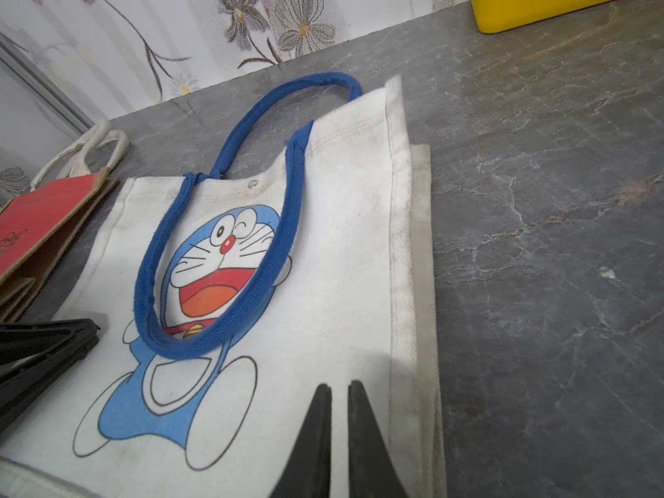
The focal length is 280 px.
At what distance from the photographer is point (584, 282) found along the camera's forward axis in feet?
0.48

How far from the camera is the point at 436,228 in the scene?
19.0 cm

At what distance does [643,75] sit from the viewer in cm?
20.6

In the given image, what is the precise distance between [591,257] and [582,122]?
11.3 centimetres

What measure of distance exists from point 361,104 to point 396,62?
0.18 meters

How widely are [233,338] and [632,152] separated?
0.28 meters

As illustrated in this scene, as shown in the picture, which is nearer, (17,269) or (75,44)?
(17,269)

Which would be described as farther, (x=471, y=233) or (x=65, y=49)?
(x=65, y=49)

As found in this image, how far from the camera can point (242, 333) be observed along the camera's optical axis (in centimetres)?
17.8

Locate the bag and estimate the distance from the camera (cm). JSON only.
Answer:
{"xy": [339, 258], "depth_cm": 17.9}

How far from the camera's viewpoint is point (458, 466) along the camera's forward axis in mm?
123

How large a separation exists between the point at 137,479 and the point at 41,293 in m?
0.28

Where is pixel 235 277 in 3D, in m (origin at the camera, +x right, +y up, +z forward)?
(-0.070, -0.019, 0.206)

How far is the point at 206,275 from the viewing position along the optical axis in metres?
0.22

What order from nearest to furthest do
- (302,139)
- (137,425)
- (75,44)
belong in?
1. (137,425)
2. (302,139)
3. (75,44)

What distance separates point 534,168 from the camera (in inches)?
7.61

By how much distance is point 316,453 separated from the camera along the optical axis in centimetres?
6.8

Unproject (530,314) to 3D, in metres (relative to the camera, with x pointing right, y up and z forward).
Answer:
(0.104, -0.032, 0.146)
